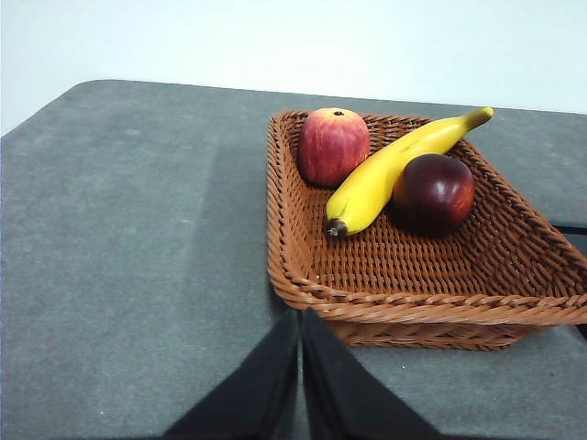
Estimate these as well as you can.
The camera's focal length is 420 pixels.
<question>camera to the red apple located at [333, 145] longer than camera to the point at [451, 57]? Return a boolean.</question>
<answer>False</answer>
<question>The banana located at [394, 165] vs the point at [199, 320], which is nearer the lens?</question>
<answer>It's the point at [199, 320].</answer>
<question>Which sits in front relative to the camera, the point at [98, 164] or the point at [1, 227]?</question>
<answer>Closer: the point at [1, 227]</answer>
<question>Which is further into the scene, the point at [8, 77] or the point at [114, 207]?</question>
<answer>Farther: the point at [8, 77]</answer>
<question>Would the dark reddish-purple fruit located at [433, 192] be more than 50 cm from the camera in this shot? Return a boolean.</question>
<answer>False</answer>
